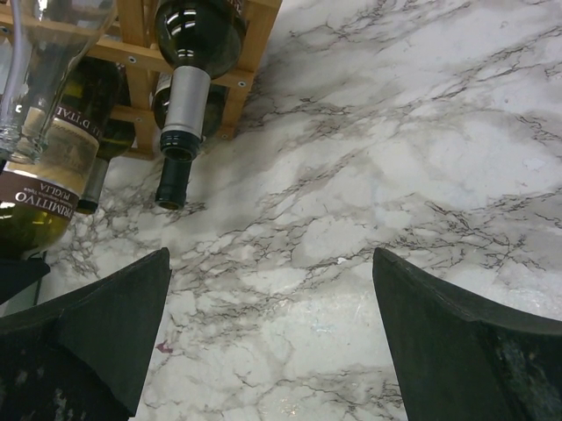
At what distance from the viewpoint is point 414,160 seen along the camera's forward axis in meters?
0.322

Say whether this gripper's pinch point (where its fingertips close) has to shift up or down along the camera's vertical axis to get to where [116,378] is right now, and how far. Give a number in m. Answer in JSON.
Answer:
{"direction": "down", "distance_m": 0.030}

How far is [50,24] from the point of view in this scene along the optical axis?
0.245 m

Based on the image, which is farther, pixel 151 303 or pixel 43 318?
pixel 151 303

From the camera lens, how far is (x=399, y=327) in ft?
0.374

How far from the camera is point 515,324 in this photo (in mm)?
67

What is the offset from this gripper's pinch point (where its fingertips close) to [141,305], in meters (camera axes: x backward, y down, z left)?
(0.030, 0.013, 0.044)

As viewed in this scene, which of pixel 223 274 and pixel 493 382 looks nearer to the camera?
pixel 493 382

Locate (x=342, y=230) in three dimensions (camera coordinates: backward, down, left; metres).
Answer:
(-0.335, 0.017, -0.057)

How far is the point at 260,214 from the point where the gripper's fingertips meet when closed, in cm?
24.1

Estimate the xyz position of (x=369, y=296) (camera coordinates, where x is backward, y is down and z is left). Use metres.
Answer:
(-0.302, 0.073, -0.075)

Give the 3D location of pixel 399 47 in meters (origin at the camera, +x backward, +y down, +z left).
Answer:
(-0.370, -0.179, -0.126)

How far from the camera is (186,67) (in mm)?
263

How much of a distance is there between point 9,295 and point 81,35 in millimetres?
226

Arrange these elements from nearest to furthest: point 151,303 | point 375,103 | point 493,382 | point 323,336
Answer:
point 493,382, point 151,303, point 323,336, point 375,103

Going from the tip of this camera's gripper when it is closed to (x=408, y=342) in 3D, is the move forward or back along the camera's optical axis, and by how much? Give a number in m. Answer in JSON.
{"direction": "back", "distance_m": 0.043}

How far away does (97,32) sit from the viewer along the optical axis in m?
0.270

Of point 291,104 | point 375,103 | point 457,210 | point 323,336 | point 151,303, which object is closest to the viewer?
point 151,303

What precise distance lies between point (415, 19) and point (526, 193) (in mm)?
227

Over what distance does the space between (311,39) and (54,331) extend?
0.450m

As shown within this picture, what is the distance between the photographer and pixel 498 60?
0.314m

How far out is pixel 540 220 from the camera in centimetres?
25.9

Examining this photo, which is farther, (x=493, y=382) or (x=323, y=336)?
(x=323, y=336)

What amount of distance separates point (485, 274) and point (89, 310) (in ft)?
0.896

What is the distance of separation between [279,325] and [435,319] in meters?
0.264

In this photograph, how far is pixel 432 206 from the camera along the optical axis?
301mm

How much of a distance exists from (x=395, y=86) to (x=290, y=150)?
0.430ft
